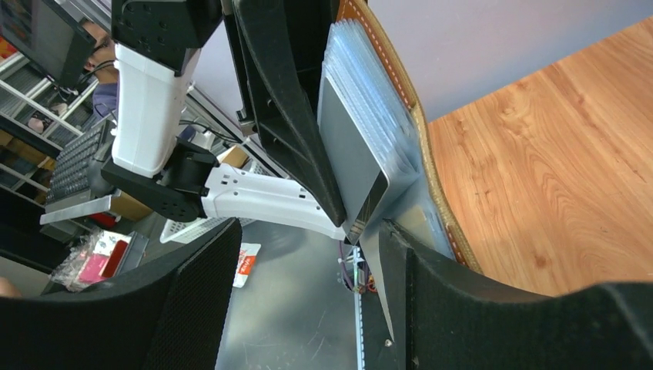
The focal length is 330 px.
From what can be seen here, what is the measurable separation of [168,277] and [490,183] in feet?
1.698

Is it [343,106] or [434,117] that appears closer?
[343,106]

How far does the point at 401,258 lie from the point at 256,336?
0.585 meters

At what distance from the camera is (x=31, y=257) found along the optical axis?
339.0 centimetres

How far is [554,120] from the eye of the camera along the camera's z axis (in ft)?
1.656

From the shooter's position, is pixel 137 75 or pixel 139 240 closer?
pixel 137 75

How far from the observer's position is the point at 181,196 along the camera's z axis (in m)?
0.410

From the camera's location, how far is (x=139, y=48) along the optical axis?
25.9 centimetres

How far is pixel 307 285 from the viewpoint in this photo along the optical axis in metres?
0.607

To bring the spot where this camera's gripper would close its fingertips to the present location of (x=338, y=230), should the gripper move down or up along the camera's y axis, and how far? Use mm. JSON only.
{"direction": "down", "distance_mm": 43}

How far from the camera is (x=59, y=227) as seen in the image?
376.0cm

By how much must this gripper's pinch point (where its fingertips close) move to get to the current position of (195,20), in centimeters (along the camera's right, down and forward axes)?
(-8.6, -13.6, 8.7)

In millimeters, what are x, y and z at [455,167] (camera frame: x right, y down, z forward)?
(226, -26, 565)

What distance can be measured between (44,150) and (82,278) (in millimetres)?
1694

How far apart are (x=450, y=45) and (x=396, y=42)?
0.096 metres

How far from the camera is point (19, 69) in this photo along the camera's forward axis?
339.6cm

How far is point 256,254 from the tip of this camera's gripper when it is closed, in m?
0.635

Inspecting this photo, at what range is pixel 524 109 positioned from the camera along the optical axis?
55.0 cm

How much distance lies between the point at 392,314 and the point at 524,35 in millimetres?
631

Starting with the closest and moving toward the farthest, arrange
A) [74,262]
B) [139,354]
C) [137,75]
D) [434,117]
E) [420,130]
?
[139,354]
[420,130]
[137,75]
[434,117]
[74,262]

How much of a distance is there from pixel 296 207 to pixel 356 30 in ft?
1.045

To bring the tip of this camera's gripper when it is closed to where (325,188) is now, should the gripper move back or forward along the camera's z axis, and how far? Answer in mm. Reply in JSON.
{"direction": "forward", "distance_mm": 23}

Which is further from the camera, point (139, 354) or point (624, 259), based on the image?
point (624, 259)

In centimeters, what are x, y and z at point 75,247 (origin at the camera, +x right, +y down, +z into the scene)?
(-256.6, 67.1, 340.1)

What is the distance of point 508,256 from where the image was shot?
0.428 metres

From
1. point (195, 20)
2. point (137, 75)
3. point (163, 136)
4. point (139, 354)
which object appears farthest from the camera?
point (163, 136)

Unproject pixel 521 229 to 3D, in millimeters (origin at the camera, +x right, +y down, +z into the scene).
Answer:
(264, 62, 438)
